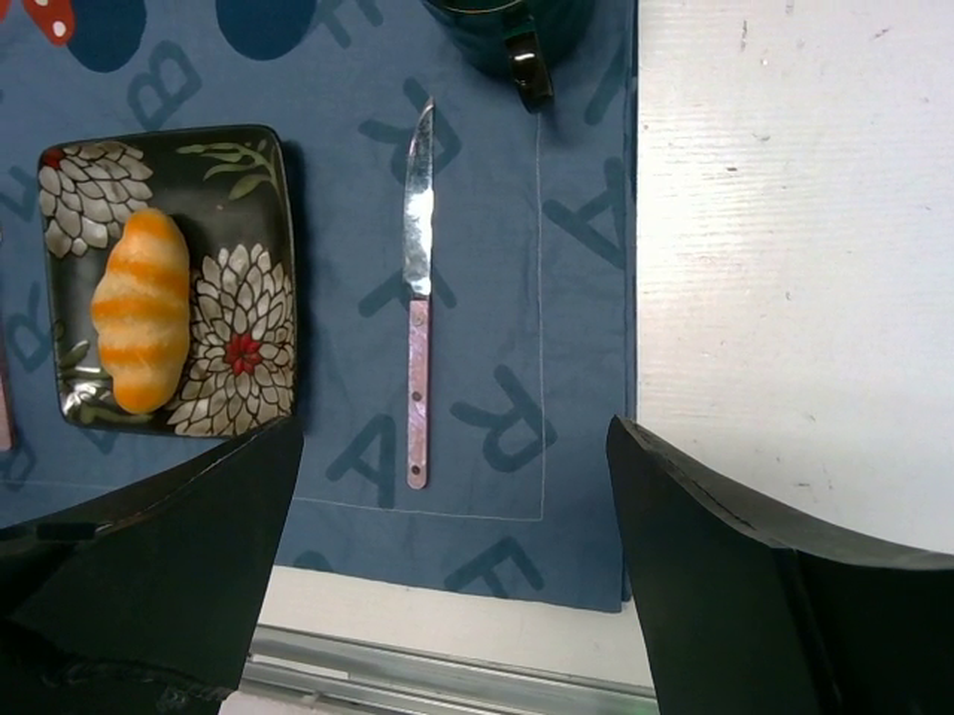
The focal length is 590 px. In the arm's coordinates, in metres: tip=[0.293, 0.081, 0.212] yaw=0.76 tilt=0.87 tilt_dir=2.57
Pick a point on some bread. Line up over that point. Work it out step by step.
Bread: pixel (140, 298)
Spot straight below the gripper: (558, 378)
Offset right in the picture: about -0.254 m
Offset up in the picture: about 0.047 m
Picture right, in the arm's axes = (cos(yaw), sin(yaw)) = (cos(0.76), sin(0.76)) = (0.725, 0.689)
Picture up, in the arm's axes = (-sin(yaw), cos(yaw)) = (-0.689, 0.725)
Move = offset right * picture right + offset up * picture up = -0.254 * (0.725, 0.689) + 0.047 * (-0.689, 0.725) = (-0.217, -0.141) m
New position = tip + move = (0.293, 0.081) + (-0.217, -0.141) = (0.076, -0.060) m
Distance to move = sqrt((-0.217)^2 + (-0.141)^2) = 0.259 m
Already lined up (within 0.02 m)? 0.259 >= 0.02, so no
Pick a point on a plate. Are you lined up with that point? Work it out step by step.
Plate: pixel (216, 179)
Spot straight below the gripper: (558, 378)
Offset right in the picture: about -0.217 m
Offset up in the picture: about 0.123 m
Picture right, in the arm's axes = (cos(yaw), sin(yaw)) = (cos(0.76), sin(0.76)) = (0.725, 0.689)
Picture up, in the arm's axes = (-sin(yaw), cos(yaw)) = (-0.689, 0.725)
Move = offset right * picture right + offset up * picture up = -0.217 * (0.725, 0.689) + 0.123 * (-0.689, 0.725) = (-0.242, -0.060) m
New position = tip + move = (0.293, 0.081) + (-0.242, -0.060) = (0.051, 0.021) m
Distance to move = sqrt((-0.242)^2 + (-0.060)^2) = 0.249 m
Lined up (within 0.02 m)? 0.249 >= 0.02, so no
